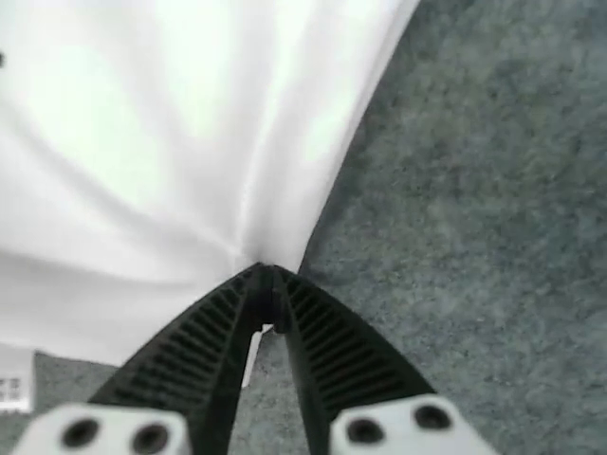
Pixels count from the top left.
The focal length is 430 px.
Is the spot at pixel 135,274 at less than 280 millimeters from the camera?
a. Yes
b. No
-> a
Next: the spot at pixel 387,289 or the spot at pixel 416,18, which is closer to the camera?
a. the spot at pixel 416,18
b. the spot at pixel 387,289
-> a
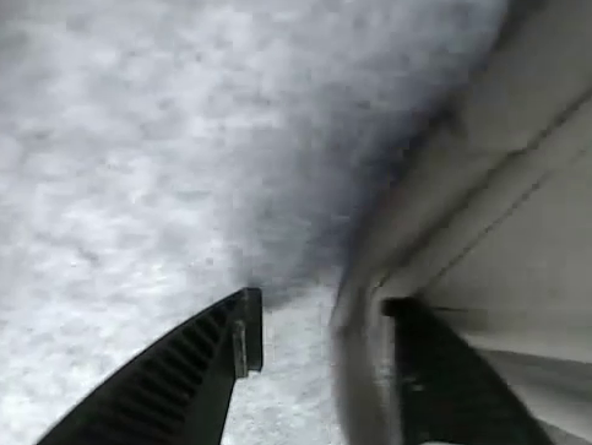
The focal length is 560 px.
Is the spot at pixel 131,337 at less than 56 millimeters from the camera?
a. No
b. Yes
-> a
